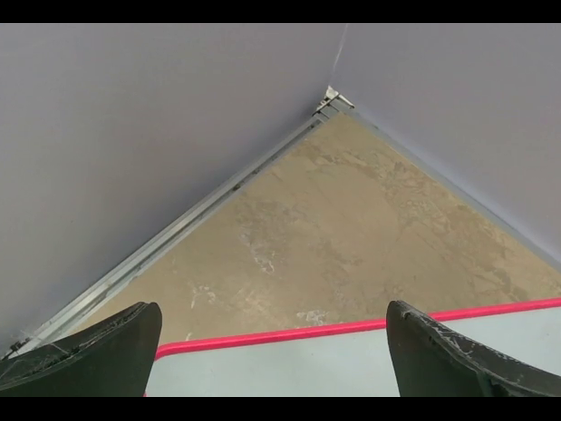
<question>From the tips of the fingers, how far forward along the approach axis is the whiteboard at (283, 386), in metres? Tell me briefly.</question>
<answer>Close to 0.078 metres.</answer>
